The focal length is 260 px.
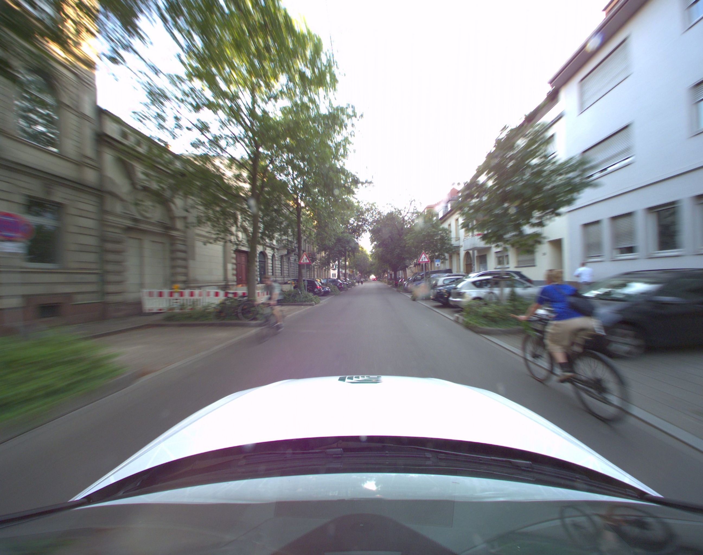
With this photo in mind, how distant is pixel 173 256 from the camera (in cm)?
1355

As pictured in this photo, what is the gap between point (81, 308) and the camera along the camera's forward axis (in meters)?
9.14

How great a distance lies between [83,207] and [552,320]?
13948 mm

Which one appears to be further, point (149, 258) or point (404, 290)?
point (404, 290)

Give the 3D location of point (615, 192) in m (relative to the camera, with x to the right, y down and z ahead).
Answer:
(10.08, -3.19, 10.23)

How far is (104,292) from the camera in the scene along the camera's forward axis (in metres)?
9.95

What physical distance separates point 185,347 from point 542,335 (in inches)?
289

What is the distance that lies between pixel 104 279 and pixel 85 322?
164cm

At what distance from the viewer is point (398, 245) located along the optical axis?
1173 inches

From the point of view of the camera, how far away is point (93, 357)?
12.5 ft

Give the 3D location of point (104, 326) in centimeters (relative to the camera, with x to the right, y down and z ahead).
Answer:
(-831, 165, 869)

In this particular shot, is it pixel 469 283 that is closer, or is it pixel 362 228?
pixel 469 283

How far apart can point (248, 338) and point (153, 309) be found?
270 inches

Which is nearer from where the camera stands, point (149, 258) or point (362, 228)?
point (149, 258)

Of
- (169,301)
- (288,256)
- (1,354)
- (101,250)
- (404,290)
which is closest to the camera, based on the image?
(1,354)

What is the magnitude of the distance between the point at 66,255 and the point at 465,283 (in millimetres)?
14315

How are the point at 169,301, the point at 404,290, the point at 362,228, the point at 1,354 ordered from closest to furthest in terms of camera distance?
1. the point at 1,354
2. the point at 169,301
3. the point at 404,290
4. the point at 362,228

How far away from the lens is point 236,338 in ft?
24.0

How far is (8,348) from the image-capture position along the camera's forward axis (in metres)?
3.74

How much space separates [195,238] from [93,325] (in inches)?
284

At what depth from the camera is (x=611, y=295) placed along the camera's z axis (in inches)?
209

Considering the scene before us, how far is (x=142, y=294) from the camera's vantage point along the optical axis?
1191 centimetres

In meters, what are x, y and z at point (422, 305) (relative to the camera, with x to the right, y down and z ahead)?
(3.78, 1.65, 15.04)
